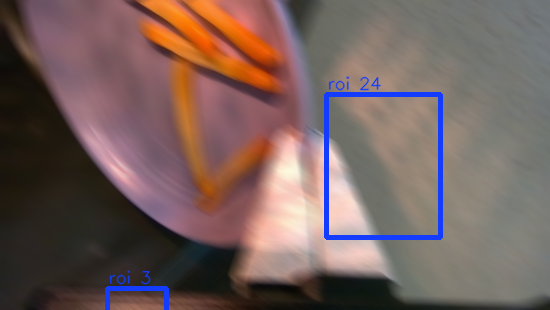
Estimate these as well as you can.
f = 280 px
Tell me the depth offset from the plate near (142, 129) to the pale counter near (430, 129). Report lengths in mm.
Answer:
-47 millimeters.
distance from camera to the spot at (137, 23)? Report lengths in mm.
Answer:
Depth: 186 millimeters.
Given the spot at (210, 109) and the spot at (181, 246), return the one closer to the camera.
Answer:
I'd say the spot at (210, 109).
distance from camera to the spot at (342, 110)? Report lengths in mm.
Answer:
About 203 millimeters from the camera.
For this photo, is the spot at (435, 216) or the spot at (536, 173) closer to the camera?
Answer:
The spot at (536, 173) is nearer.
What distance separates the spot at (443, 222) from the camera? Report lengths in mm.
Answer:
It's 204 millimeters away.
